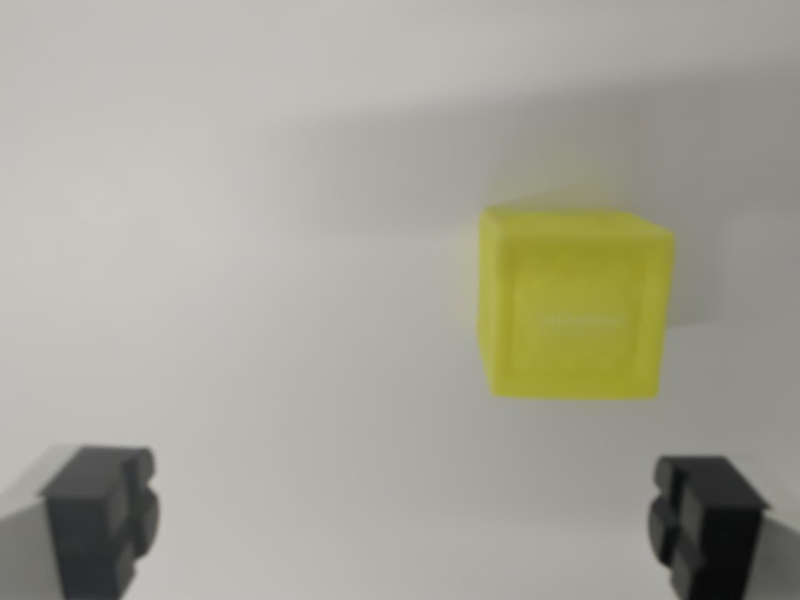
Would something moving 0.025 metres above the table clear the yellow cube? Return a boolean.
false
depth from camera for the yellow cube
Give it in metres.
approx. 0.196 metres
